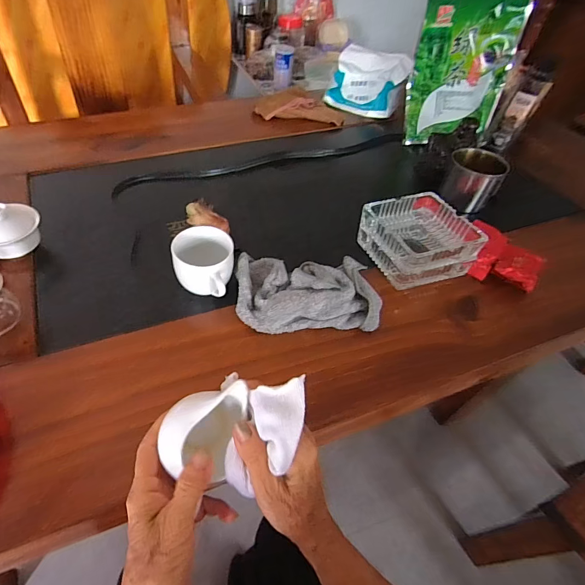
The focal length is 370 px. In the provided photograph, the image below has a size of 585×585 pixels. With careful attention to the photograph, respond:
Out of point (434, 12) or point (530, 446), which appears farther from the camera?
point (530, 446)

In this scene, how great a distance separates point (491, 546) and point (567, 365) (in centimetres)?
70.3

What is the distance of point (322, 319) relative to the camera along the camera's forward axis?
0.46 meters

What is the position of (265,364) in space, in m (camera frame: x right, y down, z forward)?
(-0.035, 0.086, 0.426)

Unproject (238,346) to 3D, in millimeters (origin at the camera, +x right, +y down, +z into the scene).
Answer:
(-66, 66, 432)

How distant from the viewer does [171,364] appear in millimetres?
408

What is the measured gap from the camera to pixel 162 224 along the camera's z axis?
573 millimetres

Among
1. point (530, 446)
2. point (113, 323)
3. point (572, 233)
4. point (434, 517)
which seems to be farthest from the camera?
point (530, 446)

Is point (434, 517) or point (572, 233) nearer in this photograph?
point (572, 233)

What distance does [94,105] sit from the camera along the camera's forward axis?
1.27 metres

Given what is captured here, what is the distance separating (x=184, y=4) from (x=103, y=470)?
142.4 centimetres

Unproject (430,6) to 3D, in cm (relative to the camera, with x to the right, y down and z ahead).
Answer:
(23.5, -49.9, 72.8)

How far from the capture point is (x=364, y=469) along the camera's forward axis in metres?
1.08

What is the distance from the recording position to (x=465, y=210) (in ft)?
2.30

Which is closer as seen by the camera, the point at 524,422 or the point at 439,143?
the point at 439,143

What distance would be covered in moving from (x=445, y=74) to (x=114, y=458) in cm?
86.4

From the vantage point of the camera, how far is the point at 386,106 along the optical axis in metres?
0.86

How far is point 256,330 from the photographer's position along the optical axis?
449 millimetres

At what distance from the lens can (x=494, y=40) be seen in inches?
29.65

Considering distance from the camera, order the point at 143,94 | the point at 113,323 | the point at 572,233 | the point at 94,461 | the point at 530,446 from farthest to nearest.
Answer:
the point at 143,94 > the point at 530,446 > the point at 572,233 > the point at 113,323 > the point at 94,461

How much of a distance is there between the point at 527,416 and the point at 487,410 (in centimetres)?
10.7

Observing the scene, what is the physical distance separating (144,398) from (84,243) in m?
0.27

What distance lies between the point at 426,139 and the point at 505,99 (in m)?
0.14
